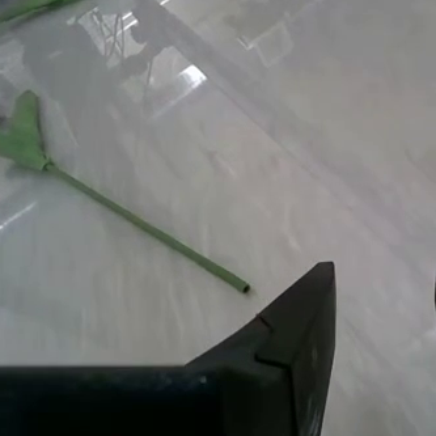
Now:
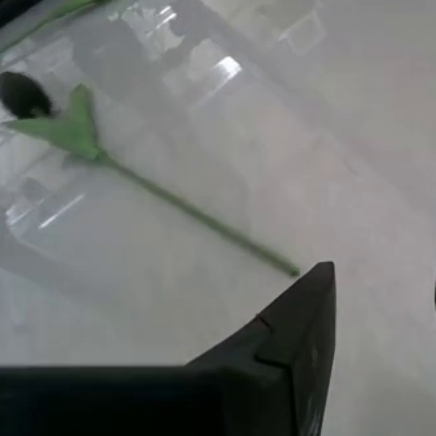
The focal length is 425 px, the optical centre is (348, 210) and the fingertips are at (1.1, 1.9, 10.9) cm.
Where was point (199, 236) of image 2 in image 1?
[150, 251]
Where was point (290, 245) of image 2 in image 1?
[246, 259]
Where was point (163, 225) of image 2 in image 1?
[113, 239]
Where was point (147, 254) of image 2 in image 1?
[96, 268]
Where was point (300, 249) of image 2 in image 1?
[257, 263]
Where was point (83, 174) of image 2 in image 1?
[29, 185]
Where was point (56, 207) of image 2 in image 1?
[3, 217]
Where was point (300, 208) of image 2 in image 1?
[258, 221]
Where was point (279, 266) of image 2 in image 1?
[232, 282]
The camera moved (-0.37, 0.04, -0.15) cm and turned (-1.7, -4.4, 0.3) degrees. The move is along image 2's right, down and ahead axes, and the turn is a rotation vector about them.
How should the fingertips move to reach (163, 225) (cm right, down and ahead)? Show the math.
In image 1: (113, 239)
Lens distortion: small
Without the rotation = (113, 239) rotated by (1.7, 4.4, -0.3) degrees = (154, 227)
Disparity in x = 154 - 163 = -9 px, too small to triangulate
Depth by eye: about 22.6 cm
Right of the camera = (x - centre x) * depth / focal length = (163 - 348) * 22.6 / 425 = -9.8 cm
Down from the camera = (y - centre y) * depth / focal length = (225 - 210) * 22.6 / 425 = 0.8 cm
Offset = (right, down, depth) - fingertips = (-9.8, 0.8, 22.6) - (1.1, 1.9, 10.9) = (-10.9, -1.1, 11.7) cm
Between the fingers? no
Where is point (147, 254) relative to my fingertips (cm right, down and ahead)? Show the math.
In image 1: (96, 268)
Lens distortion: small
Without the rotation = (96, 268) rotated by (1.7, 4.4, -0.3) degrees = (139, 254)
Disparity in x = 139 - 147 = -8 px, too small to triangulate
Depth by eye: about 21.8 cm
Right of the camera = (x - centre x) * depth / focal length = (147 - 348) * 21.8 / 425 = -10.3 cm
Down from the camera = (y - centre y) * depth / focal length = (254 - 210) * 21.8 / 425 = 2.3 cm
Offset = (right, down, depth) - fingertips = (-10.3, 2.3, 21.8) - (1.1, 1.9, 10.9) = (-11.4, 0.4, 10.9) cm
Between the fingers? no
